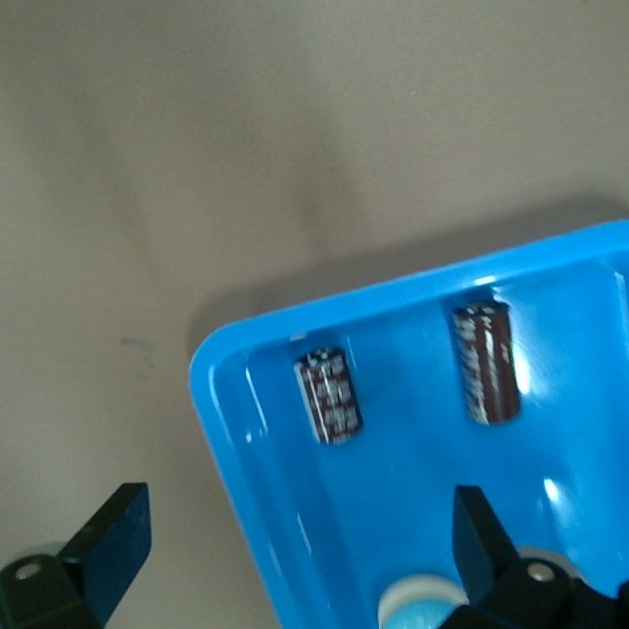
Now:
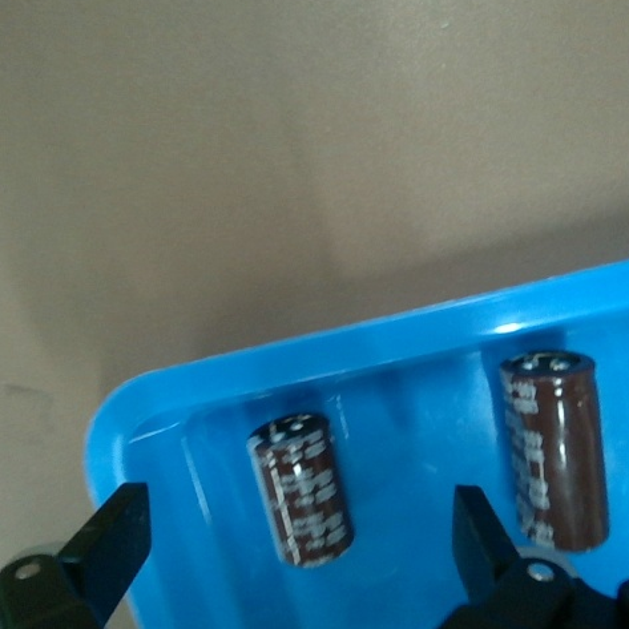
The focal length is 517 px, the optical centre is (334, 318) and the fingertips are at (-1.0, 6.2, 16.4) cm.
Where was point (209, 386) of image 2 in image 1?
[270, 330]
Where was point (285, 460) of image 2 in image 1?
[319, 376]
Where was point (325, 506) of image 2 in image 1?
[344, 404]
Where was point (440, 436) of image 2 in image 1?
[416, 358]
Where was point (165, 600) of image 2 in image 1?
[244, 473]
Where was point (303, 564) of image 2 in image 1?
[332, 441]
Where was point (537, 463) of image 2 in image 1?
[476, 370]
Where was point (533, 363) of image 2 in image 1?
[473, 309]
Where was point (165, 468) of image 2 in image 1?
[236, 388]
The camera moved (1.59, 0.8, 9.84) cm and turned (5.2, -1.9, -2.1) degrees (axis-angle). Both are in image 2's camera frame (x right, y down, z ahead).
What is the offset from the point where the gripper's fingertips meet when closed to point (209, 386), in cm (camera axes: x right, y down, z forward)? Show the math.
Same point in image 1: (270, 330)
Lens distortion: small
Without the rotation = (270, 330) rotated by (-5.2, 1.9, 2.1) degrees = (286, 375)
Disparity in x = 286 - 209 = 77 px
Pixels from centre = 286 - 334 = -48 px
Depth = (focal length · move right - pixels from centre · move ahead) / disparity = (517 · 1.59 - (-48) · 9.84) / 77 = (822.03 - (-472.32)) / 77 = 1294.35 / 77 = 16.8 cm
Right of the camera = (x - centre x) · depth / focal length = (209 - 334) · 16.8 / 517 = -4.1 cm
Down from the camera = (y - centre y) · depth / focal length = (386 - 318) · 16.8 / 517 = 2.2 cm
From the fingertips = (right, down, depth) - fingertips = (-4.1, 2.2, 16.8) - (-1.0, 6.2, 16.4) = (-3.1, -4.0, 0.4) cm
Would the fingertips close on that exact spot? no
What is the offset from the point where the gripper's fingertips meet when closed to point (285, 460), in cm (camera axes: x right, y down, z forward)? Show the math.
Same point in image 1: (319, 376)
Lens distortion: small
Without the rotation = (319, 376) rotated by (-5.2, 1.9, 2.1) degrees = (333, 424)
Disparity in x = 333 - 285 = 48 px
Pixels from centre = 333 - 334 = -1 px
Depth = (focal length · move right - pixels from centre · move ahead) / disparity = (517 · 1.59 - (-1) · 9.84) / 48 = (822.03 - (-9.84)) / 48 = 831.87 / 48 = 17.3 cm
Right of the camera = (x - centre x) · depth / focal length = (285 - 334) · 17.3 / 517 = -1.6 cm
Down from the camera = (y - centre y) · depth / focal length = (460 - 318) · 17.3 / 517 = 4.8 cm
From the fingertips = (right, down, depth) - fingertips = (-1.6, 4.8, 17.3) - (-1.0, 6.2, 16.4) = (-0.6, -1.4, 0.9) cm
Would the fingertips close on that exact spot? maybe
